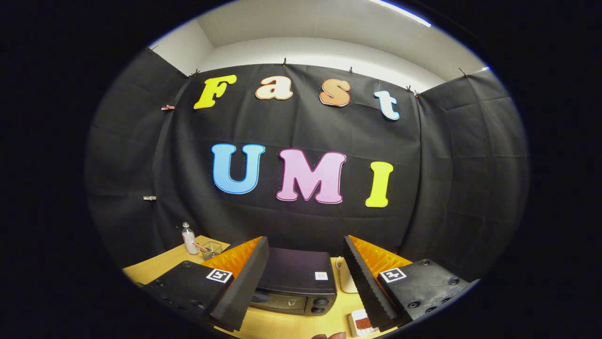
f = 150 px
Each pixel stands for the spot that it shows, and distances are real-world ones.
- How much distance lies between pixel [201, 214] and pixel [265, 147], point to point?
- 0.594 meters.
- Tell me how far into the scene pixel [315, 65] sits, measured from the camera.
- 0.870 meters.
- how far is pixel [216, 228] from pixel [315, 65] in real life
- 1.448 meters.
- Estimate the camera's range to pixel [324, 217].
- 0.797 meters.
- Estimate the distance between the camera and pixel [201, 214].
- 0.733 meters.
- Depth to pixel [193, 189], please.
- 0.725 meters.
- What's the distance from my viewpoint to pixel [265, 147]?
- 0.795 meters.
